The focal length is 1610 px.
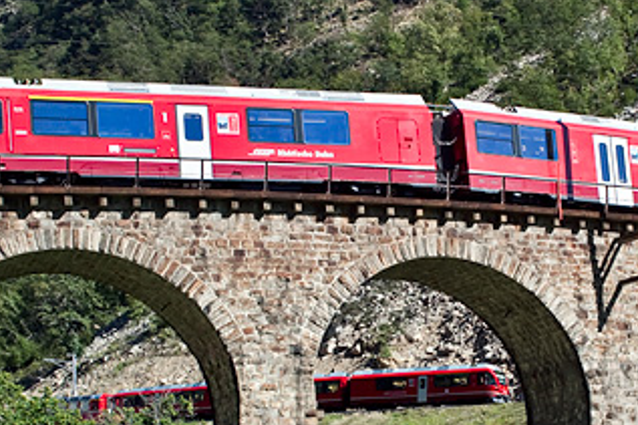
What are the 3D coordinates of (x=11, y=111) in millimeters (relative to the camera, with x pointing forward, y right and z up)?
(36030, -6751, 2207)

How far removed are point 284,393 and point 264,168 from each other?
17.0ft

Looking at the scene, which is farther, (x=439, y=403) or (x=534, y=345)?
(x=439, y=403)

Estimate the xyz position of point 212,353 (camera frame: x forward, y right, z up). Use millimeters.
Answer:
(35887, -2355, -3122)

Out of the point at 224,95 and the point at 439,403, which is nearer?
the point at 224,95

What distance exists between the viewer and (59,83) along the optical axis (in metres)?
36.8

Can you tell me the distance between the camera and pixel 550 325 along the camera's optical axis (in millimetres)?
37930

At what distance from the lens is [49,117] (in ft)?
119

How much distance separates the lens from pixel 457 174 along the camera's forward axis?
39110 mm

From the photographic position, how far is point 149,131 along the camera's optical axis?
3680cm

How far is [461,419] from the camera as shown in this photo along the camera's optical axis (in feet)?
232

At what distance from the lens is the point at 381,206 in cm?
3637

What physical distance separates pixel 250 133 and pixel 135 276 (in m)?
4.27

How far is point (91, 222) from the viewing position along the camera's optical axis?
114 feet

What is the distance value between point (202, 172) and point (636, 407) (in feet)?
37.9

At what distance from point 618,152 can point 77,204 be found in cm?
1426

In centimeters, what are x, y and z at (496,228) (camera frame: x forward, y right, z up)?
(3744, 413, -37)

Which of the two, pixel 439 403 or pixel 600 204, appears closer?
pixel 600 204

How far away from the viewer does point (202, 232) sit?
3514cm

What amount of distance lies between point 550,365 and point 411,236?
538 centimetres

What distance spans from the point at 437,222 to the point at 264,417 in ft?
20.2
